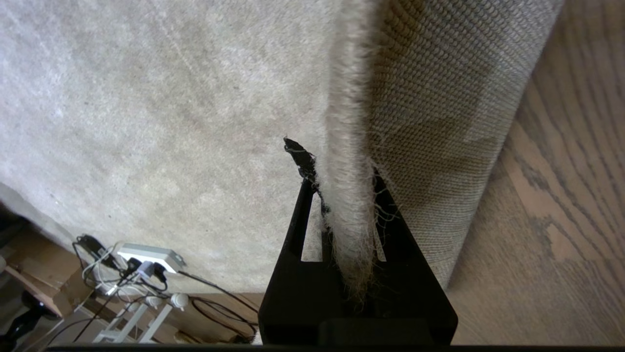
Measured from the camera, the spot at pixel x=257, y=287 is 71.6 cm away.
Seen from the camera, the spot at pixel x=197, y=21 lies at a depth of 30.7 cm.
The camera sees the spot at pixel x=44, y=246 at a depth of 109.5 cm.
The range from the camera to the spot at pixel x=23, y=33 is 41.3 cm.
Straight-line distance, the spot at pixel x=35, y=111 to the spot at pixel x=257, y=287: 53.2 cm.
The distance from the camera to the spot at pixel x=300, y=123 is 34.6 cm.
Between the spot at pixel x=35, y=111 and the spot at pixel x=159, y=242, the more distant from the lens is the spot at pixel x=159, y=242.
distance from the spot at pixel x=44, y=246 to the spot at pixel x=300, y=123 is roughly 121.6 cm
